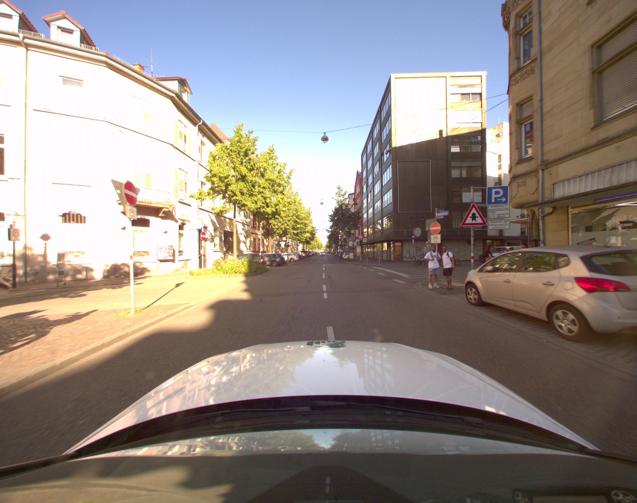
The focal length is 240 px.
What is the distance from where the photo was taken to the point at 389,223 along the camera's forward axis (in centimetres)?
3561

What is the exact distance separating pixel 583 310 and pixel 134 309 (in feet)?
31.1

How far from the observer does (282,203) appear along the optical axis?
28856 millimetres

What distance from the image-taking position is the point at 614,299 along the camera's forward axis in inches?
144

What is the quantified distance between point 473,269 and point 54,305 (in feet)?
41.0

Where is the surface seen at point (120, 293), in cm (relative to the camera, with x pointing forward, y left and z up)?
(926, 786, -167)

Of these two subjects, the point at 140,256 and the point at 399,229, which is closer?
the point at 140,256

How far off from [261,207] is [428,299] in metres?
23.2

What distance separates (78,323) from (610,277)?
9.73 metres

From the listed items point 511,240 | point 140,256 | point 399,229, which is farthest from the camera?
point 511,240

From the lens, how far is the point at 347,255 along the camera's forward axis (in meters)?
45.4

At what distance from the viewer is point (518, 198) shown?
10.4 meters

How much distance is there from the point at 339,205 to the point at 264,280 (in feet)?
90.7

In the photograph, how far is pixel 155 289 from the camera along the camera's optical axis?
9.90 m

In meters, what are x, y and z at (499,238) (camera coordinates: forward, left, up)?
(30.60, -22.73, 1.51)

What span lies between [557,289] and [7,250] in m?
23.1

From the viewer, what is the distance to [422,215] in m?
29.2

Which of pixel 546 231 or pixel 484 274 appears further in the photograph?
pixel 546 231

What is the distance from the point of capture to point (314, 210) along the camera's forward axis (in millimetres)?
44128

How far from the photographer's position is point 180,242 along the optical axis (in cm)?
1950

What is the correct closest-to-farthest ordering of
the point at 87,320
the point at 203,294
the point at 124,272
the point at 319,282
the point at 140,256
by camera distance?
1. the point at 87,320
2. the point at 203,294
3. the point at 319,282
4. the point at 124,272
5. the point at 140,256

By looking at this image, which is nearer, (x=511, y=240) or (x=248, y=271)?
(x=248, y=271)

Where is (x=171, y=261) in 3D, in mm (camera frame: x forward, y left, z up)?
(17519, 11158, -865)
